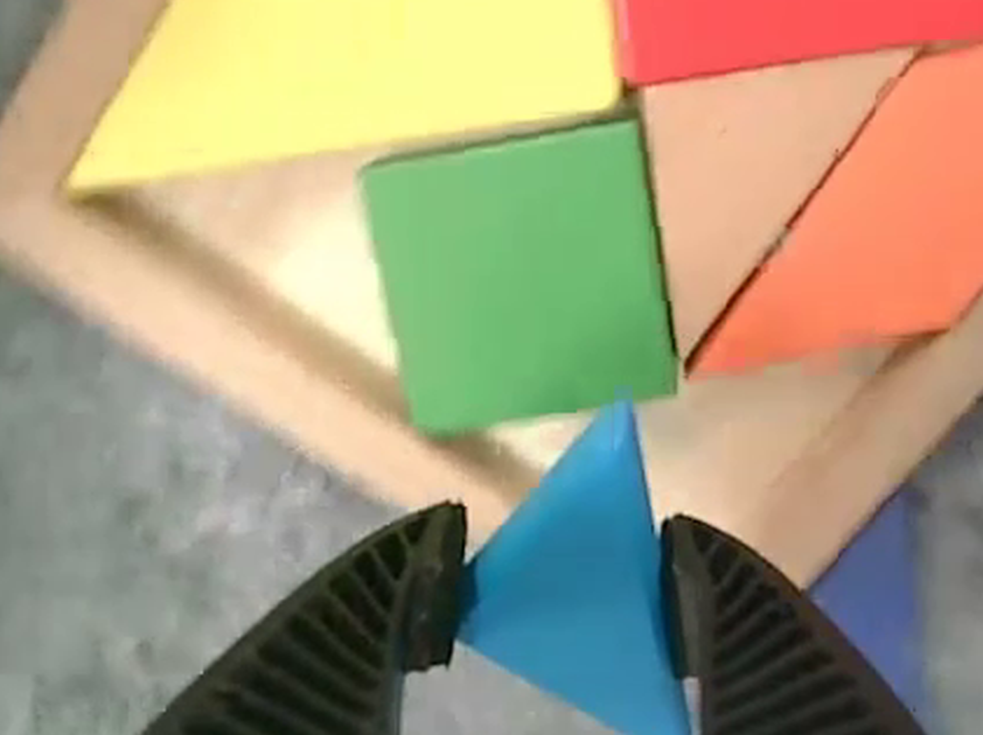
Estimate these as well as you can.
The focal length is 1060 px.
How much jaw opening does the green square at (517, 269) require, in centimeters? Around 3.6 cm.
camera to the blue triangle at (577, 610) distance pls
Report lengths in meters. Around 0.114 m.
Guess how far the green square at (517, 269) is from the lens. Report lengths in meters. Around 0.136 m.
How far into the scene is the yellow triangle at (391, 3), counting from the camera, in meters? Around 0.126 m.
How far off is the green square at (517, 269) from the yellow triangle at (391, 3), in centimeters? Around 3.5 cm.
